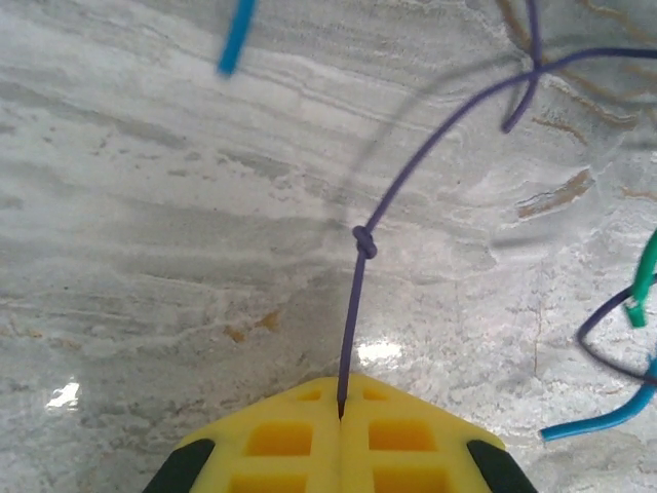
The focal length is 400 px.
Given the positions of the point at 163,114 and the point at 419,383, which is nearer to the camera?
the point at 163,114

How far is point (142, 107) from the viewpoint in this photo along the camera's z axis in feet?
0.235

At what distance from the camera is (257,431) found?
0.069 meters

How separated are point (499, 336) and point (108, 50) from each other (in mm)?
106

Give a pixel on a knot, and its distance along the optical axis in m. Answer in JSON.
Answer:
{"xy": [363, 242], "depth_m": 0.089}

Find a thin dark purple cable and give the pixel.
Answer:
(354, 308)

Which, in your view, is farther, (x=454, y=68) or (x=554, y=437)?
(x=554, y=437)

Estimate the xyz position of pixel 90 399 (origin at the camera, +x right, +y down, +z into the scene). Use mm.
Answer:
(-48, 30, 78)

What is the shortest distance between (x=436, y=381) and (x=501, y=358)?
0.019m

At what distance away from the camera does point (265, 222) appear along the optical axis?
0.268 feet

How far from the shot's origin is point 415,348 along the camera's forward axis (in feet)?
0.320

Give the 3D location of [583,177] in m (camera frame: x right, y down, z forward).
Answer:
(0.065, -0.018, 0.103)

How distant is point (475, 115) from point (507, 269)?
39 millimetres

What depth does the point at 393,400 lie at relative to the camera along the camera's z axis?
0.077m

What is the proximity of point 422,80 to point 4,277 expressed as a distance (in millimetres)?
89

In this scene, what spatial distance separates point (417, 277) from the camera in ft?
0.309

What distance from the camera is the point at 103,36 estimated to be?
6.8cm

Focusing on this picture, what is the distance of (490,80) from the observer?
9.1 cm
